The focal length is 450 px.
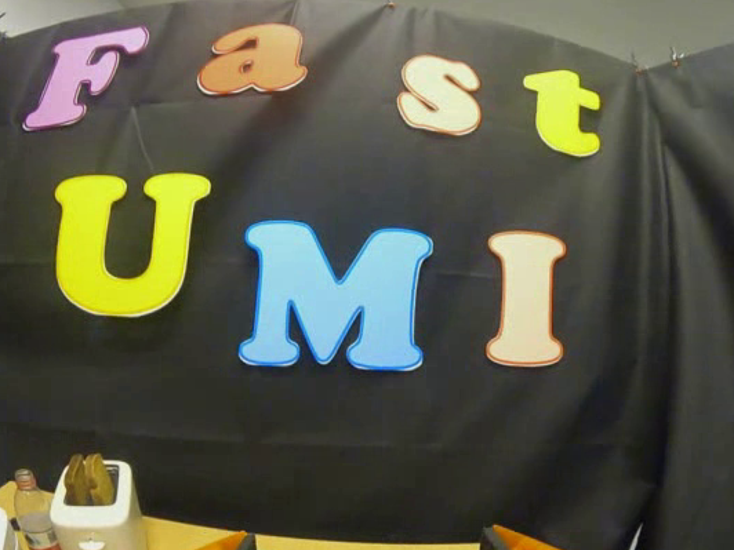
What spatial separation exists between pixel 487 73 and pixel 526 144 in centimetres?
22.7

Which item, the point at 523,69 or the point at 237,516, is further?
the point at 523,69

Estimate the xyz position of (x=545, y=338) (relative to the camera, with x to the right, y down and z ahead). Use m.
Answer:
(0.374, 0.139, 0.863)

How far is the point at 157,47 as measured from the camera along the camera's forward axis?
857 millimetres

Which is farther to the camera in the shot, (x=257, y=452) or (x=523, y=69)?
(x=523, y=69)

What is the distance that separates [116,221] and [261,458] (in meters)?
0.616

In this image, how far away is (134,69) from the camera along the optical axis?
83.5 centimetres

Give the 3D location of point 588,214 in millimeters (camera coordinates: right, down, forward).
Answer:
(497, -176, 915)

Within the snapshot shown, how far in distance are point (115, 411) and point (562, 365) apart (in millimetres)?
941

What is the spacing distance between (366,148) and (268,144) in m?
0.195

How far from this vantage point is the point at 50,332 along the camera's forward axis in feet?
2.433

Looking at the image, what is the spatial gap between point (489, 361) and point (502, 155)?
505 millimetres

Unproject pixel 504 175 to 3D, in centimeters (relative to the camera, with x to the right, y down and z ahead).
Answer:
(29.0, -25.1, 90.3)

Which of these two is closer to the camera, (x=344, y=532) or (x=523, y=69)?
(x=344, y=532)

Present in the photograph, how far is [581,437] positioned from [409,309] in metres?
0.503

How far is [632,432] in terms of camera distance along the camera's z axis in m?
0.789

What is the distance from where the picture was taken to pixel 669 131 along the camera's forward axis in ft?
2.983

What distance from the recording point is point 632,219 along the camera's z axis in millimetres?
925

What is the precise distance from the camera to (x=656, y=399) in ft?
2.606

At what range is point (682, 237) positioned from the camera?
83.7 centimetres

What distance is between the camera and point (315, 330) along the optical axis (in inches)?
32.34
